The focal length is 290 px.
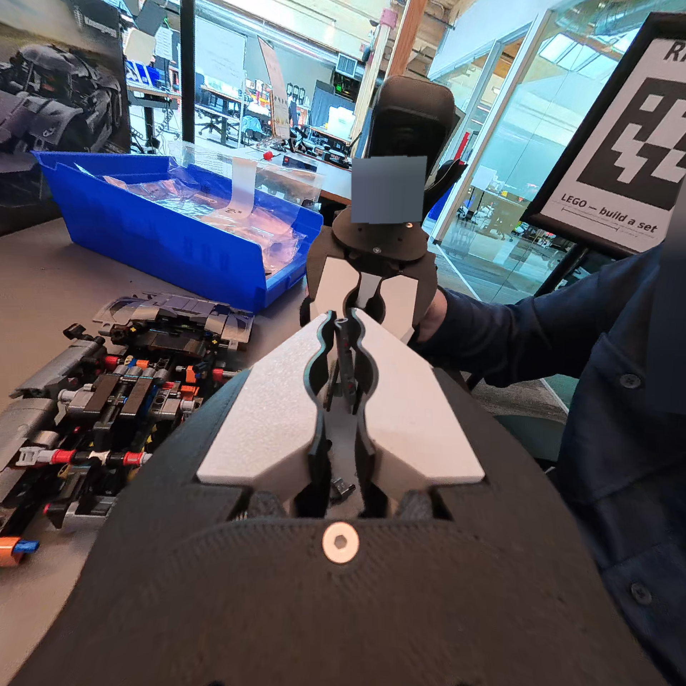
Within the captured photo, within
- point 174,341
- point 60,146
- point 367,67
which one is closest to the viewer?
point 174,341

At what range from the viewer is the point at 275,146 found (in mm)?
2109

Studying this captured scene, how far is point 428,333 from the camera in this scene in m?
0.34

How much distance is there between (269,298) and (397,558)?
13.27 inches

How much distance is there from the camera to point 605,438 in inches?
11.13

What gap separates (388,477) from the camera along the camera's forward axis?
0.223 ft

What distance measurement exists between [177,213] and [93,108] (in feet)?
1.02

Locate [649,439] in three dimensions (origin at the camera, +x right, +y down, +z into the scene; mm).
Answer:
(272, 86, 256)

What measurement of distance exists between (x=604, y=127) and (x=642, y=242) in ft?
0.69

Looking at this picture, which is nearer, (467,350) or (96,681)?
(96,681)

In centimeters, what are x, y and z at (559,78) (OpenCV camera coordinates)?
(238.0, -291.5, 316.7)

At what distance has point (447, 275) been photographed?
321.9 centimetres

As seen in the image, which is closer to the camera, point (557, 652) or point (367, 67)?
point (557, 652)

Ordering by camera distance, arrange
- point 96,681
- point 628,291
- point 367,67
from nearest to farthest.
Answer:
point 96,681 → point 628,291 → point 367,67

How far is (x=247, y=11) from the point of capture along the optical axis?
4489 mm

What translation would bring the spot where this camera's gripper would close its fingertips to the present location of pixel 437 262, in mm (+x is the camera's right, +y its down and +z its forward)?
(1175, -991, 3427)

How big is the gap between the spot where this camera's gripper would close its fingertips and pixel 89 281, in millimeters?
351

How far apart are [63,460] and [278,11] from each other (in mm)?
7013

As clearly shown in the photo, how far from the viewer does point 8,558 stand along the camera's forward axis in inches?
5.50

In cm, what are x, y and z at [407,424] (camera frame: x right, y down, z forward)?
(1.7, 2.1, 7.5)

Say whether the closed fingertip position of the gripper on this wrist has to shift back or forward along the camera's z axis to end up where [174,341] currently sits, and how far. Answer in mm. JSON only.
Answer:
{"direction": "forward", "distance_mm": 94}

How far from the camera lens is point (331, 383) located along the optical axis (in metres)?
0.15

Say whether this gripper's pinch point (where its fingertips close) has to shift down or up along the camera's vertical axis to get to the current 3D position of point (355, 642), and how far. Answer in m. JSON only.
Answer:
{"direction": "down", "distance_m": 0.056}

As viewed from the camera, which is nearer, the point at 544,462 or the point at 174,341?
the point at 174,341

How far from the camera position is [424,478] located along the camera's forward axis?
2.48 inches

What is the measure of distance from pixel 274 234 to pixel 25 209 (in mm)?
313

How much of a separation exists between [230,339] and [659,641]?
0.40 m
